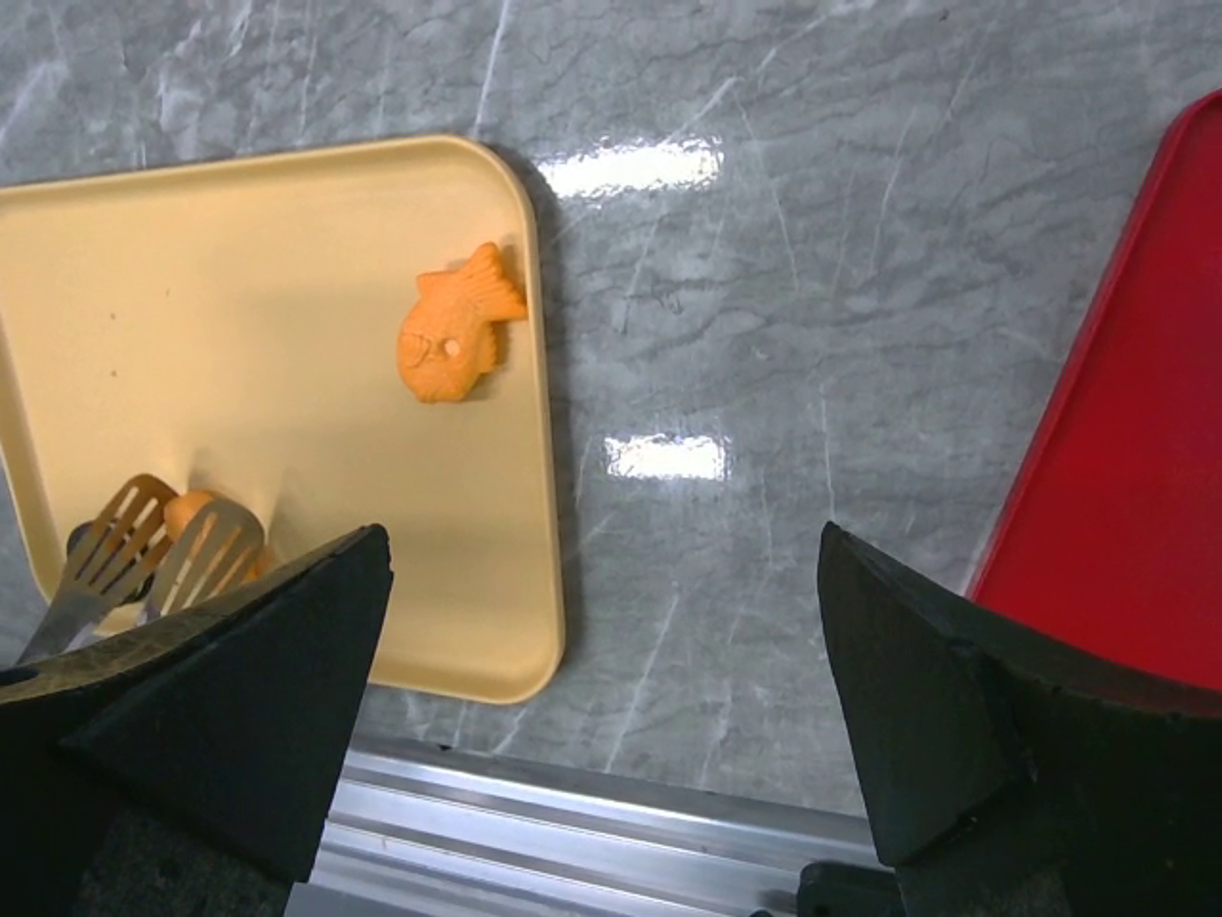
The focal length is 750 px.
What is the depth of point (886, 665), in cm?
10.9
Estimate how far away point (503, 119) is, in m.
0.263
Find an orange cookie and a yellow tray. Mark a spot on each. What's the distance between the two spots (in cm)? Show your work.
Orange cookie: pixel (447, 342), depth ≈ 27.3 cm
Yellow tray: pixel (201, 316), depth ≈ 32.6 cm
Difference in the image plane ≈ 12.3 cm
Depth difference = 32.6 - 27.3 = 5.3 cm
Total distance = √(difference in the image plane² + depth difference²) = √(12.3² + 5.3²) = 13.4 cm
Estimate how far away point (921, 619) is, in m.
0.096
